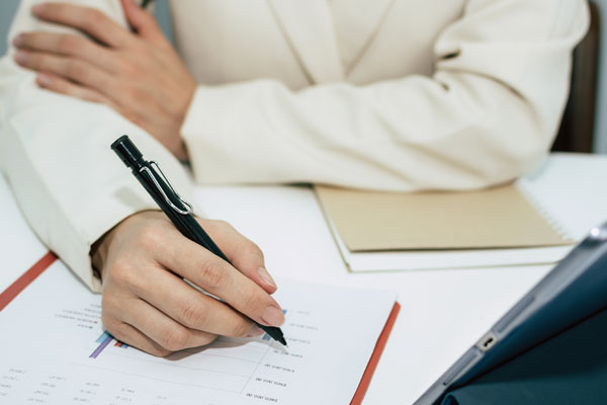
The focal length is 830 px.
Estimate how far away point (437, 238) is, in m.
0.515
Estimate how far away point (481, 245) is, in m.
0.511
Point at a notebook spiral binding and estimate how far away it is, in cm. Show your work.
Position in the image: (543, 210)
Opposite edges: (517, 180), (571, 240)
Span in the image = sqrt((571 - 517)^2 + (240 - 180)^2) = 81 px
True span ≈ 5.4 cm
Depth = focal length * true span / span in the image = 830 * 5.4 / 81 = 55.3 cm
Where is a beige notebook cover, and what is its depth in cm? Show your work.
Position in the image: (437, 219)
Opposite edges: (326, 213), (573, 241)
Span in the image = sqrt((573 - 326)^2 + (241 - 213)^2) = 249 px
True span ≈ 16.1 cm
Depth = focal length * true span / span in the image = 830 * 16.1 / 249 = 53.7 cm
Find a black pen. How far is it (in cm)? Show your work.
Position in the image: (172, 206)
Opposite edges: (117, 139), (285, 345)
Span in the image = sqrt((285 - 117)^2 + (345 - 139)^2) = 266 px
True span ≈ 13.1 cm
Depth = focal length * true span / span in the image = 830 * 13.1 / 266 = 40.9 cm
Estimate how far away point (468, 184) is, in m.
0.584
